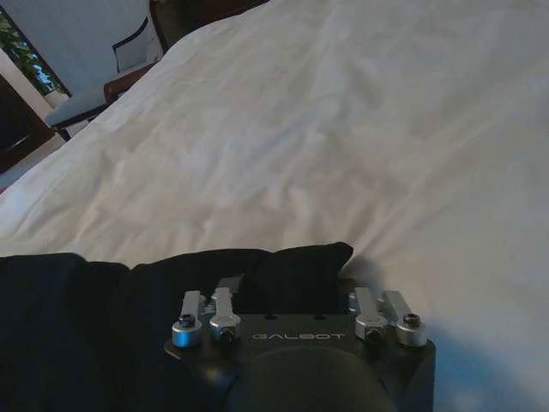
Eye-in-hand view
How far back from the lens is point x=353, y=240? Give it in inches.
Approx. 9.0in.
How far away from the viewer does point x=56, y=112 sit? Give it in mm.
Approx. 3326mm.
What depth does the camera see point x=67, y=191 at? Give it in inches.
Approx. 18.9in.
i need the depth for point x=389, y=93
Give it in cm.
Approx. 35.1cm.
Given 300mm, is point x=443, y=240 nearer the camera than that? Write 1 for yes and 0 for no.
1
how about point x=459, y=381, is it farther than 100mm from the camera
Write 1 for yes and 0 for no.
1
